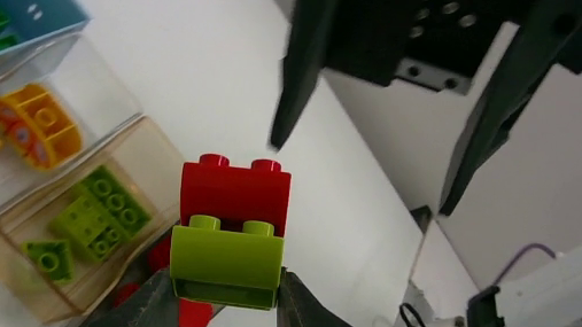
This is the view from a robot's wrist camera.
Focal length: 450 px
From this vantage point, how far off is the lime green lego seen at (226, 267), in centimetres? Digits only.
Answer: 12.7
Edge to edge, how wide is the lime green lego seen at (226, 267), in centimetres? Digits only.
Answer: 3.1
